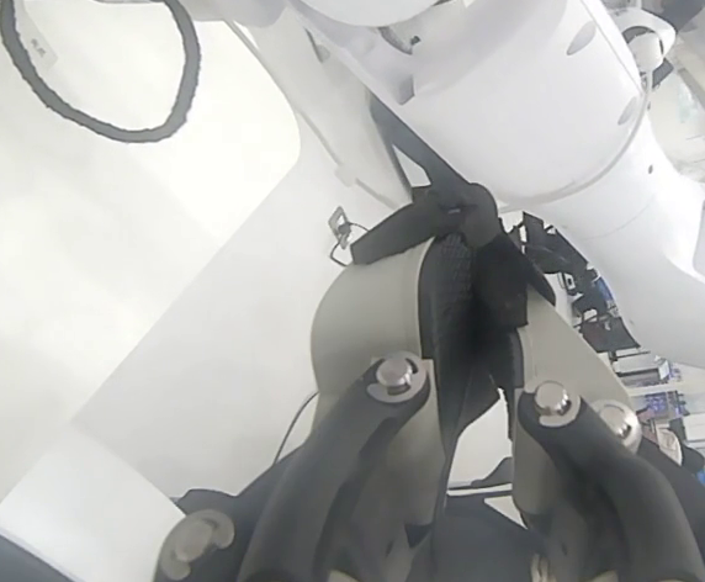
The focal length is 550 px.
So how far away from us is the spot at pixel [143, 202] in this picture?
About 0.427 m
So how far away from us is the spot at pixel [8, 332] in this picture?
About 0.341 m
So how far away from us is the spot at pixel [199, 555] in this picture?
About 0.082 m
